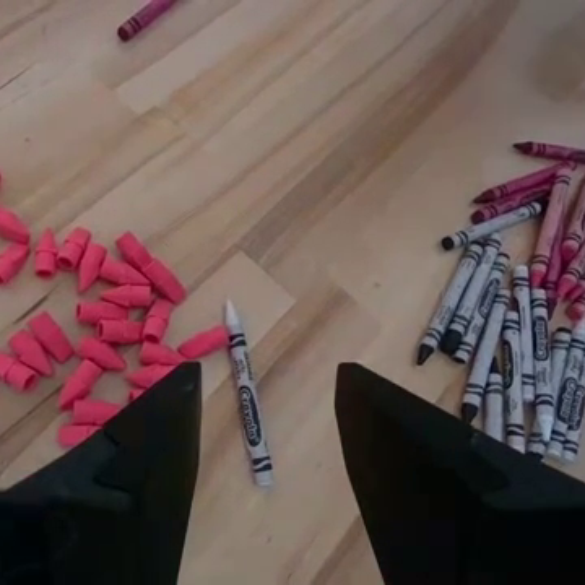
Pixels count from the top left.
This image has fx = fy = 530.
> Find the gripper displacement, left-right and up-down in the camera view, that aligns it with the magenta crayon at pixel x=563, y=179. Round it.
21cm right / 1cm up
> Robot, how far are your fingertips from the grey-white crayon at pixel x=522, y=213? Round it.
Roughly 30cm
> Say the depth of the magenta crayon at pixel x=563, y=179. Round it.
Roughly 34cm
